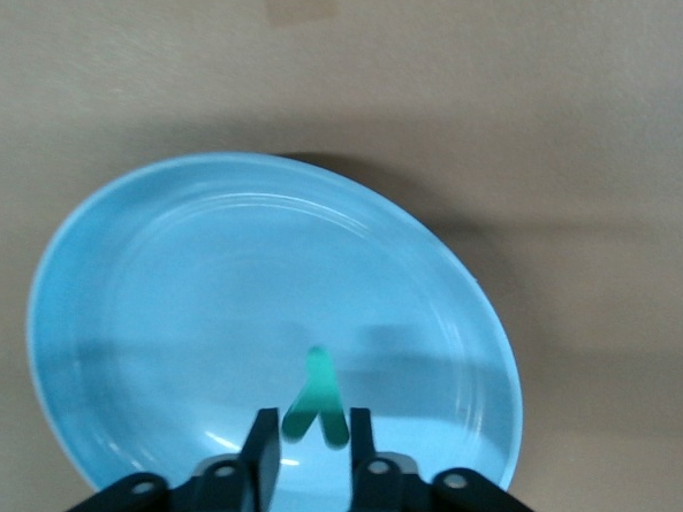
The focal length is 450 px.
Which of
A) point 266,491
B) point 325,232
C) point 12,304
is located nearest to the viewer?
point 266,491

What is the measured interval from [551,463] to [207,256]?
6.42 inches

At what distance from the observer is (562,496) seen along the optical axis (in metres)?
0.184

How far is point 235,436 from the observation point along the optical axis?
0.663 ft

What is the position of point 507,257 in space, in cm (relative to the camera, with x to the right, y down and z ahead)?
(5.9, 0.0, 15.8)

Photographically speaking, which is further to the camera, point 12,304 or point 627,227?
point 12,304

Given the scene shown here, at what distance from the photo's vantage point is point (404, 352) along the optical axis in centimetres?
17.1

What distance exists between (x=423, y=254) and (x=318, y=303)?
48 millimetres

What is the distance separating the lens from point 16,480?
0.253 m

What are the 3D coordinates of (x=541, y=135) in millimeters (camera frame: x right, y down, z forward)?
(64, -39, 143)

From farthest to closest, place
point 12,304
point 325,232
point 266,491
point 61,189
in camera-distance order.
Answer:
point 12,304
point 61,189
point 325,232
point 266,491

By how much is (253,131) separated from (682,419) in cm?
19.1

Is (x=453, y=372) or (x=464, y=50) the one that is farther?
(x=453, y=372)

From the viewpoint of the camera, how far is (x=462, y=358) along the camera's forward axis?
0.162m

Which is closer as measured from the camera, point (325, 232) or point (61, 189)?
point (325, 232)

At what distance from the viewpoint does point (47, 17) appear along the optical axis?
0.163 meters

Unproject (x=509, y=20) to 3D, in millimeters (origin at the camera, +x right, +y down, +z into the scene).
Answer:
(51, -71, 135)

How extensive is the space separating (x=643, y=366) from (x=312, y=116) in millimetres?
149

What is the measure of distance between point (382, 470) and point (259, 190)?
0.321 feet

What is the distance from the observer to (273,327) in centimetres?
18.0

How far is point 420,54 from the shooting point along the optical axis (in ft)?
0.469

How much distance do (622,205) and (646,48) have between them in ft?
0.153

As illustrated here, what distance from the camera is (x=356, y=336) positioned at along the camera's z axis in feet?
0.569
